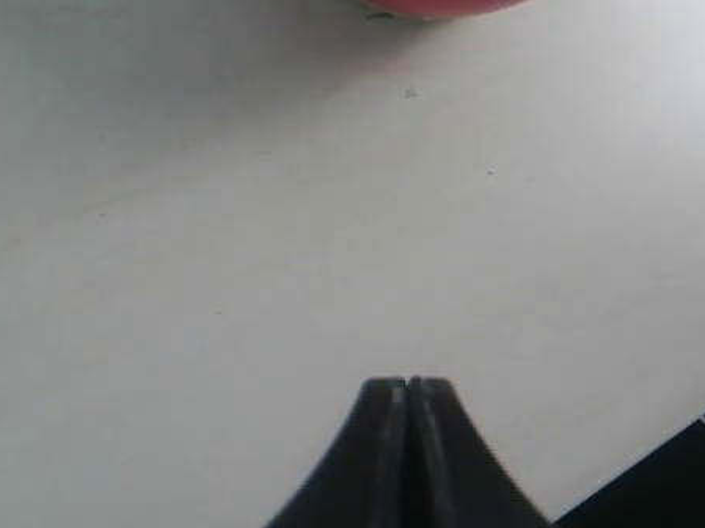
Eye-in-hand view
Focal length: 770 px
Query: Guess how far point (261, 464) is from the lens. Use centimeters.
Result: 29.5
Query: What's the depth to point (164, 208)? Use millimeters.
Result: 286
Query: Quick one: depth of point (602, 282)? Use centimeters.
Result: 33.0
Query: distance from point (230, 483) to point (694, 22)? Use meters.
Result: 0.280
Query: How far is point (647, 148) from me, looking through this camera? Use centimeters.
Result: 33.5
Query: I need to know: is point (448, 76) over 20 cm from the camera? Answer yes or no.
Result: Yes
